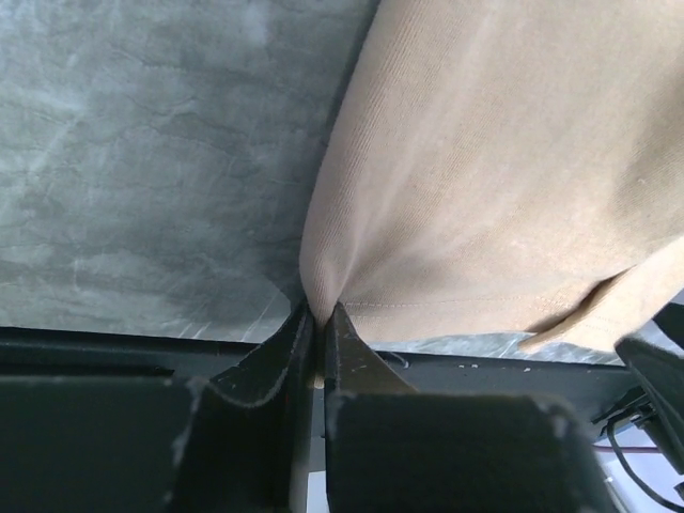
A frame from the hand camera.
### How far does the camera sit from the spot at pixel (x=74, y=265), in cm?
Around 11.0 cm.

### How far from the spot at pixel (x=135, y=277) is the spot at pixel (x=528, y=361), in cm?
Around 23.0 cm.

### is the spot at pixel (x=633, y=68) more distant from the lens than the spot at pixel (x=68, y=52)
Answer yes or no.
Yes.

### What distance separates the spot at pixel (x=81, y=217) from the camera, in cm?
Around 10.0 cm.

